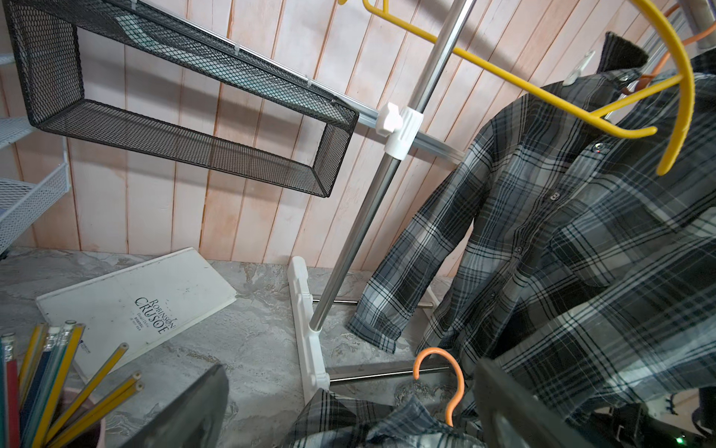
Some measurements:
- fingertips to the shirt near 570,206: 42 cm
- gripper tip distance to the white book: 45 cm
